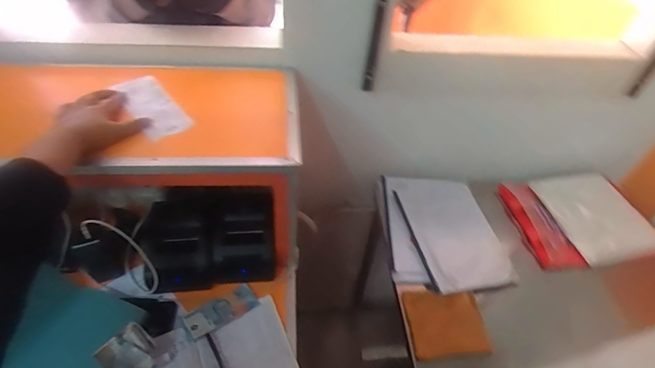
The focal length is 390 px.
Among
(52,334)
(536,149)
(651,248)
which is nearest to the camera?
(52,334)

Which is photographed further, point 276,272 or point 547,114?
point 547,114

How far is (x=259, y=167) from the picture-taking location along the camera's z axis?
0.63 meters

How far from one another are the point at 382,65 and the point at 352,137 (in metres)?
0.21

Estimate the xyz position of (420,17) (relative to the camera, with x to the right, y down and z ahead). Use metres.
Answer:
(0.437, -0.786, 1.835)

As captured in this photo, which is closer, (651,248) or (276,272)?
(276,272)

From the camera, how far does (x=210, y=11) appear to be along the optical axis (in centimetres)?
94.4

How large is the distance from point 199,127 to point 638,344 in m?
0.94

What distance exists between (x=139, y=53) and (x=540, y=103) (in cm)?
97.1

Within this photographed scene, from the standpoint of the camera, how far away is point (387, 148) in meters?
1.05

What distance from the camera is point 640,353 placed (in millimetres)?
760

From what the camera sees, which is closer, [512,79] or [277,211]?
[277,211]

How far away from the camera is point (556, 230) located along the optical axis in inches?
38.57

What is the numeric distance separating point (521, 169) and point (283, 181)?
75.4cm

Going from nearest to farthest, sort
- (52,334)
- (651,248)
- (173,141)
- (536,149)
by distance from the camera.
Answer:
1. (173,141)
2. (52,334)
3. (651,248)
4. (536,149)

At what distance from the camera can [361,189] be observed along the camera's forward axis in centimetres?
111.9

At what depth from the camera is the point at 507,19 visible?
1945 mm

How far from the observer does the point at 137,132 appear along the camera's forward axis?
2.228 feet

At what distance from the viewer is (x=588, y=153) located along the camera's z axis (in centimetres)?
107.7

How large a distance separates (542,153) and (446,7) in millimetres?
1110

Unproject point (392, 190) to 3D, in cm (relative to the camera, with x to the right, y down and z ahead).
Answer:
(17.0, 1.6, 102.7)

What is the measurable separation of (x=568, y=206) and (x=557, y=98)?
0.29m

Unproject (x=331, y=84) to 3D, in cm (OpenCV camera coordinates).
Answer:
(0.9, -22.2, 86.8)
